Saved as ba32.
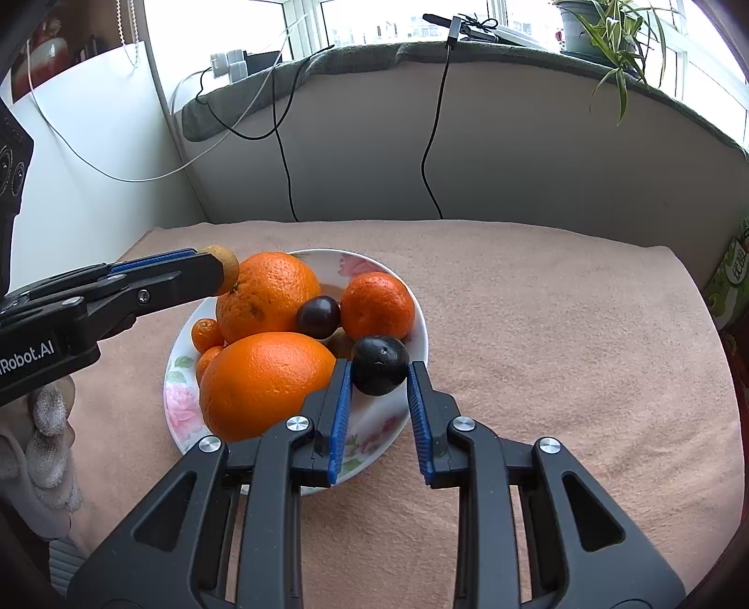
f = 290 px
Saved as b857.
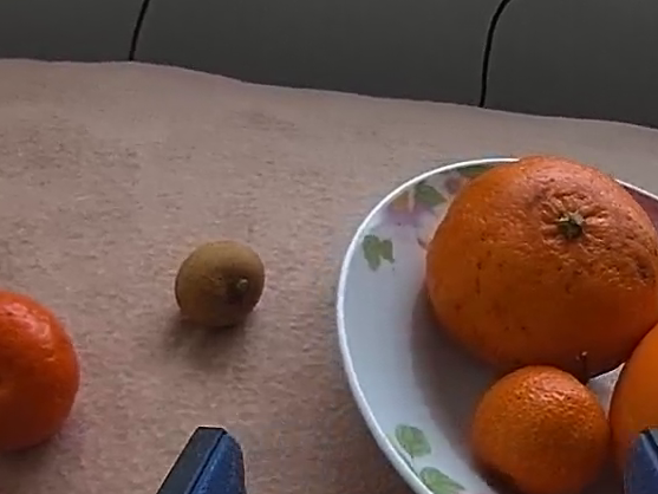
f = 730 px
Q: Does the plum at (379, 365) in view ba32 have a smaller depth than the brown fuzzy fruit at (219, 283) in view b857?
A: yes
